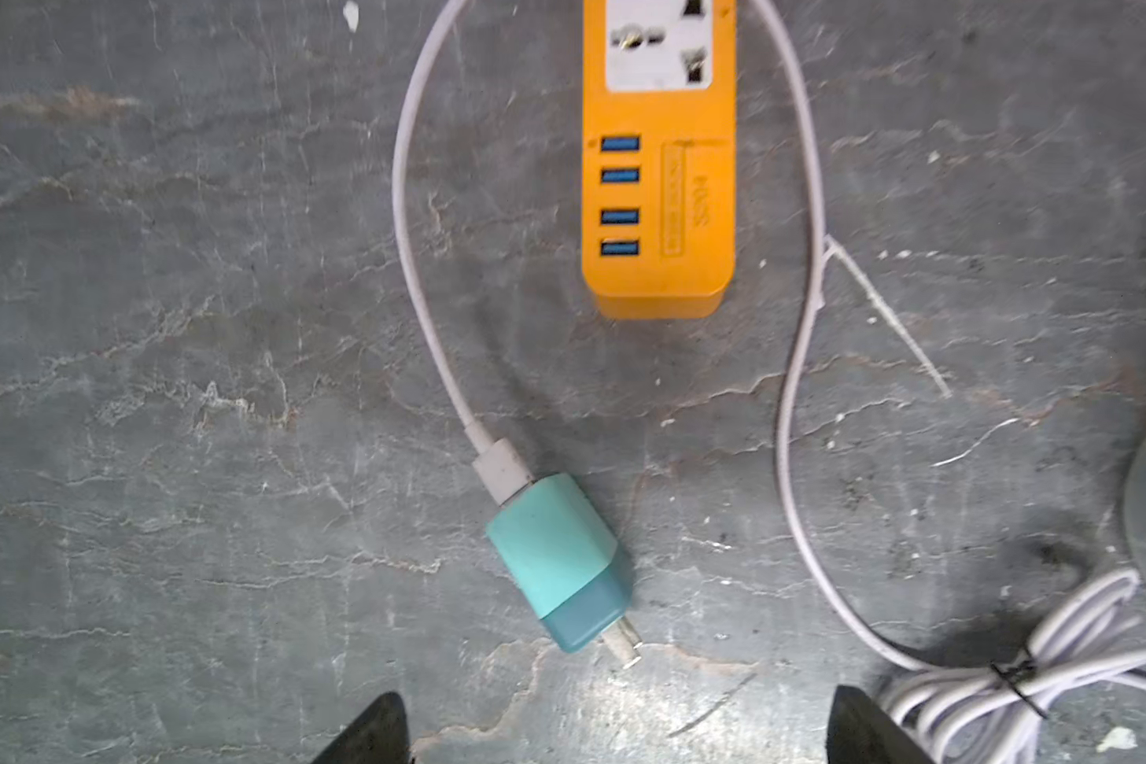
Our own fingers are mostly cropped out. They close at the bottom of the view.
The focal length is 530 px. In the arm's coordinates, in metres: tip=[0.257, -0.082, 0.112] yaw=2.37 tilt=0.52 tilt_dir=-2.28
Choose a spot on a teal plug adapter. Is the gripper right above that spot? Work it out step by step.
Teal plug adapter: at (558, 566)
Spot straight below the gripper: (626, 619)
Error right in the image ≈ -0.020 m
Error up in the image ≈ 0.015 m
Image right, in the arm's axes = (cos(yaw), sin(yaw)) = (cos(2.37), sin(2.37)) = (-0.717, 0.697)
Image up, in the arm's axes = (-sin(yaw), cos(yaw)) = (-0.697, -0.717)
Move = error right · image right + error up · image up = -0.020 · (-0.717, 0.697) + 0.015 · (-0.697, -0.717) = (0.004, -0.025) m
New position = tip + move = (0.257, -0.082) + (0.004, -0.025) = (0.261, -0.107) m
Length of the move = √(0.004² + (-0.025)²) = 0.025 m
Lined up (within 0.02 m)? 0.025 ≥ 0.02, so no
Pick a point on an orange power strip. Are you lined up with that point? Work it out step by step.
Orange power strip: at (658, 142)
Spot straight below the gripper: (626, 619)
Error right in the image ≈ 0.011 m
Error up in the image ≈ 0.139 m
Image right, in the arm's axes = (cos(yaw), sin(yaw)) = (cos(2.37), sin(2.37)) = (-0.717, 0.697)
Image up, in the arm's axes = (-sin(yaw), cos(yaw)) = (-0.697, -0.717)
Move = error right · image right + error up · image up = 0.011 · (-0.717, 0.697) + 0.139 · (-0.697, -0.717) = (-0.105, -0.092) m
New position = tip + move = (0.257, -0.082) + (-0.105, -0.092) = (0.152, -0.174) m
Length of the move = √((-0.105)² + (-0.092)²) = 0.140 m
Lined up (within 0.02 m)? 0.140 ≥ 0.02, so no
